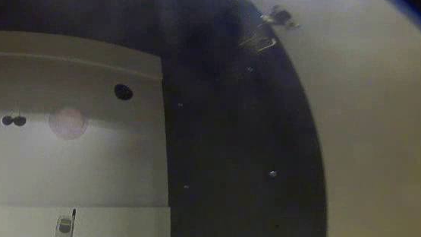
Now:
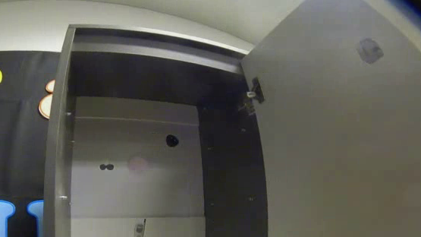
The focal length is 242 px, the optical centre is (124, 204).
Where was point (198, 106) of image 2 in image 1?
[162, 56]
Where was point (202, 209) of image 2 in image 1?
[165, 195]
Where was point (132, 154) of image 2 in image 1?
[59, 103]
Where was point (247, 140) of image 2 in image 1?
[260, 81]
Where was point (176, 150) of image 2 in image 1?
[129, 105]
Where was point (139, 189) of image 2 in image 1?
[68, 160]
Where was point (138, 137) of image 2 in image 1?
[72, 81]
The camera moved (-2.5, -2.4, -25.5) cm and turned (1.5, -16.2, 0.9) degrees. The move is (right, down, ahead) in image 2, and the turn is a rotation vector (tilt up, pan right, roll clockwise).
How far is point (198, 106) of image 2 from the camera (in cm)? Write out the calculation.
Match in image 1: (162, 56)
Lens distortion: too large to triangulate
Depth ~ 65.5 cm
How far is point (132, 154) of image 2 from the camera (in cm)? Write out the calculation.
Match in image 1: (59, 103)
Lens distortion: too large to triangulate
Depth ~ 62.6 cm
